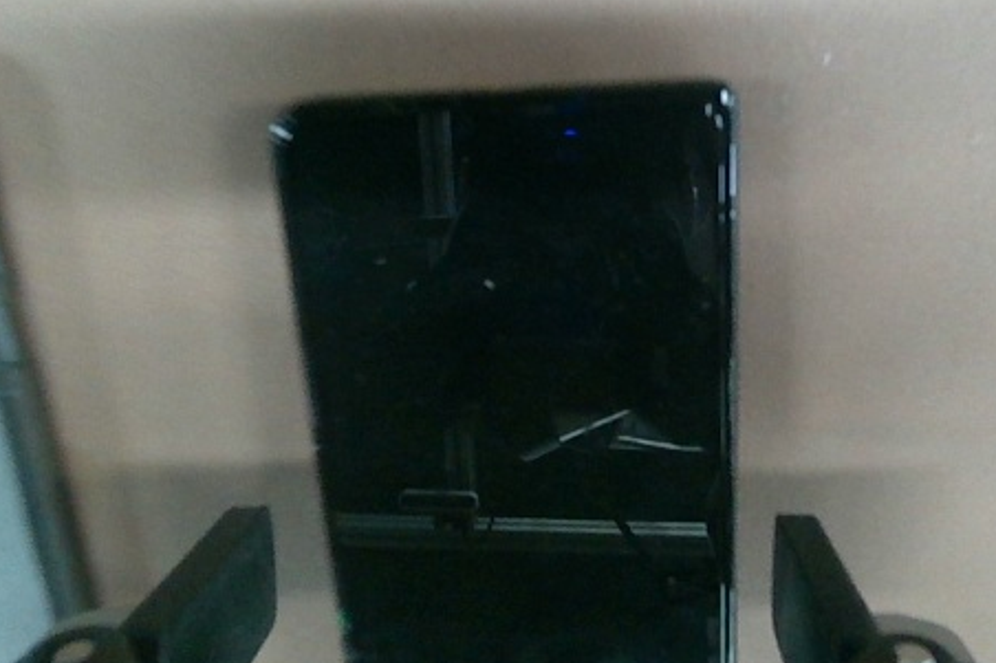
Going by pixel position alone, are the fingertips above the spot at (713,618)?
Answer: Yes.
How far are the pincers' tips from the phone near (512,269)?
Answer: Estimated at 6.2 cm.
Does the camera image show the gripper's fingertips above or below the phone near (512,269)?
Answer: The gripper's fingertips appear below the phone near (512,269) in the camera image.
